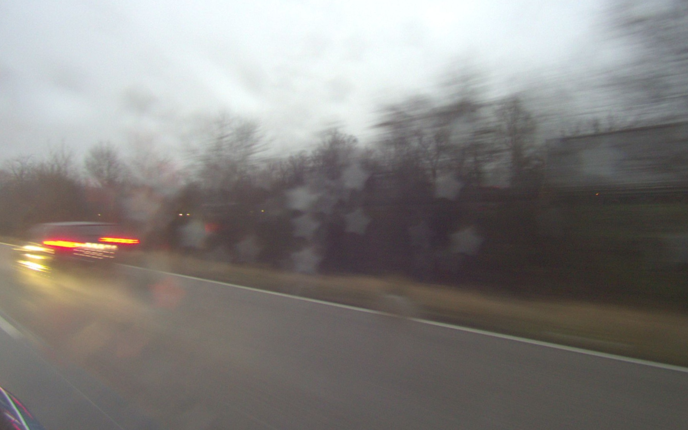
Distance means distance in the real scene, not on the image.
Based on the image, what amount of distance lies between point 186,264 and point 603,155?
10.9 meters

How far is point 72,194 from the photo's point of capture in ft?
102

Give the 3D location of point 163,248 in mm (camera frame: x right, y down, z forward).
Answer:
(-3882, 693, 8372)

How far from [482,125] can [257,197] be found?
8.15m

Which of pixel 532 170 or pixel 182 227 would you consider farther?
pixel 182 227

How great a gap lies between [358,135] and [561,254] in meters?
8.37

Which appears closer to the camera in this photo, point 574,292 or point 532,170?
point 574,292

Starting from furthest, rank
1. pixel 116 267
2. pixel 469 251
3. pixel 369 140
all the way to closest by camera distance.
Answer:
pixel 369 140, pixel 469 251, pixel 116 267

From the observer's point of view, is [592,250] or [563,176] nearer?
[592,250]

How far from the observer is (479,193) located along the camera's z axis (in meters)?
9.84

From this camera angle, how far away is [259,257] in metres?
14.4

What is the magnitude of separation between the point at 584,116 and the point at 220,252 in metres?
13.0

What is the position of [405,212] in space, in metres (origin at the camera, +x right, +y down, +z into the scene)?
(1.91, -0.09, 12.42)

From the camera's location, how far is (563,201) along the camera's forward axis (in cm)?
861

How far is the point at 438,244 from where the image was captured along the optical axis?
10386 millimetres

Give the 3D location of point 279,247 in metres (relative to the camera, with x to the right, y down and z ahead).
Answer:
(-2.47, 1.21, 15.15)

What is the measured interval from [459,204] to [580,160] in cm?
280

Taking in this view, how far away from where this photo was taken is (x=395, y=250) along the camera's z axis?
35.5 ft

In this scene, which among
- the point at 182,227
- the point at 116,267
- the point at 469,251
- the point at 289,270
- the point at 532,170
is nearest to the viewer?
the point at 116,267

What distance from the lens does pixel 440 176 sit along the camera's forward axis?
10.6 metres

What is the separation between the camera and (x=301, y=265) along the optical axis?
1311 cm

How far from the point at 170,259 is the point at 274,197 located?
6.32 meters

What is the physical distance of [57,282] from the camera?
8635mm
